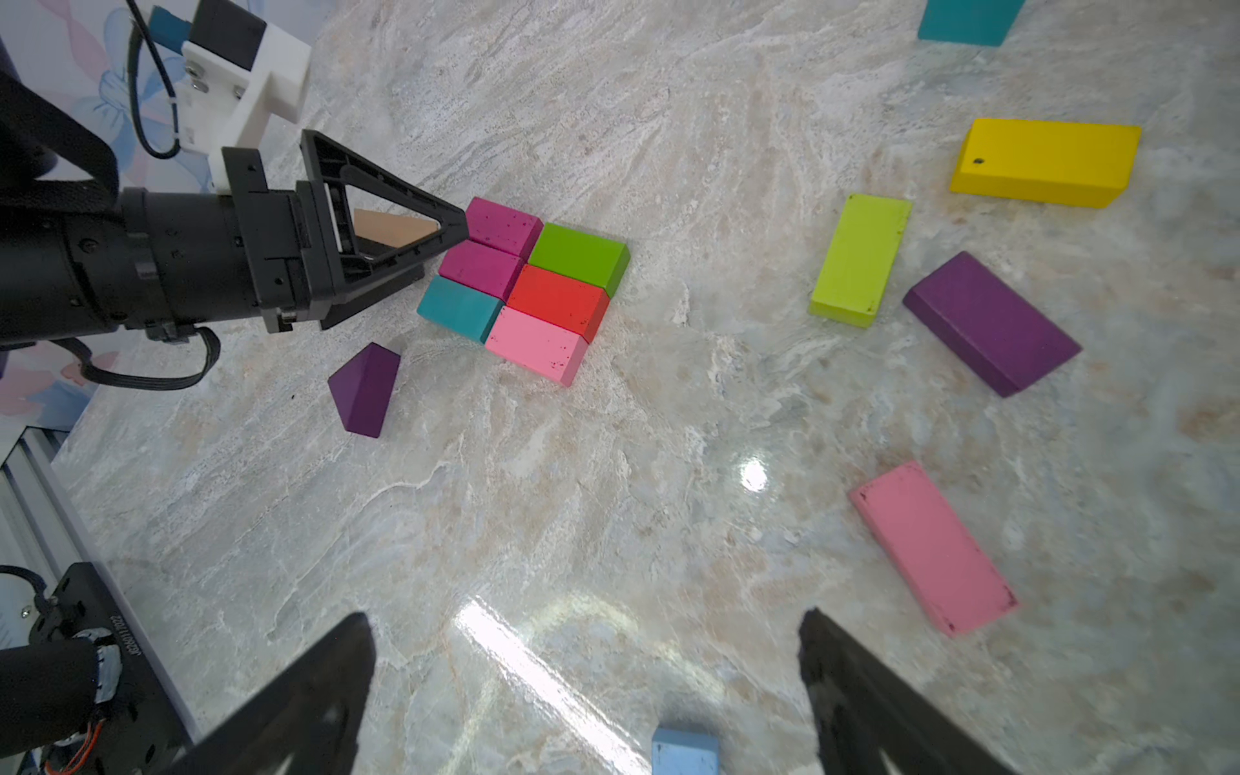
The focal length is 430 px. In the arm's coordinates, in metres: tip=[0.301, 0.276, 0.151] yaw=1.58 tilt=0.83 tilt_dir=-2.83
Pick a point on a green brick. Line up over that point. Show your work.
Green brick: at (846, 299)
Where the gripper would land: (679, 582)
Gap right in the image ≈ 0.091 m
Gap up in the image ≈ 0.125 m
Image right, in the arm's axes = (cos(yaw), sin(yaw)) = (cos(1.58), sin(1.58)) = (-0.009, 1.000)
Image up, in the arm's axes = (-sin(yaw), cos(yaw)) = (-1.000, -0.009)
Move = gap right * image right + gap up * image up = 0.091 * (-0.009, 1.000) + 0.125 * (-1.000, -0.009) = (-0.126, 0.090) m
Target = tip + move = (0.301, 0.276) + (-0.126, 0.090) = (0.175, 0.366) m
Length of the move = sqrt((-0.126)^2 + 0.090^2) = 0.155 m
Lined up before the move (within 0.02 m)? 0.155 >= 0.02, so no
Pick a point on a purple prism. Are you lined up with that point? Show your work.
Purple prism: at (975, 313)
Where the gripper would land: (679, 582)
Gap right in the image ≈ 0.141 m
Gap up in the image ≈ 0.112 m
Image right, in the arm's axes = (cos(yaw), sin(yaw)) = (cos(1.58), sin(1.58)) = (-0.009, 1.000)
Image up, in the arm's axes = (-sin(yaw), cos(yaw)) = (-1.000, -0.009)
Move = gap right * image right + gap up * image up = 0.141 * (-0.009, 1.000) + 0.112 * (-1.000, -0.009) = (-0.113, 0.140) m
Target = tip + move = (0.301, 0.276) + (-0.113, 0.140) = (0.188, 0.416) m
Length of the move = sqrt((-0.113)^2 + 0.140^2) = 0.180 m
Lined up (within 0.02 m)? 0.180 >= 0.02, so no
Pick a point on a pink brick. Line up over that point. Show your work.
Pink brick: at (958, 585)
Where the gripper would land: (679, 582)
Gap right in the image ≈ 0.113 m
Gap up in the image ≈ 0.004 m
Image right, in the arm's axes = (cos(yaw), sin(yaw)) = (cos(1.58), sin(1.58)) = (-0.009, 1.000)
Image up, in the arm's axes = (-sin(yaw), cos(yaw)) = (-1.000, -0.009)
Move = gap right * image right + gap up * image up = 0.113 * (-0.009, 1.000) + 0.004 * (-1.000, -0.009) = (-0.005, 0.113) m
Target = tip + move = (0.301, 0.276) + (-0.005, 0.113) = (0.296, 0.389) m
Length of the move = sqrt((-0.005)^2 + 0.113^2) = 0.113 m
Lined up before the move (within 0.02 m)? 0.113 >= 0.02, so no
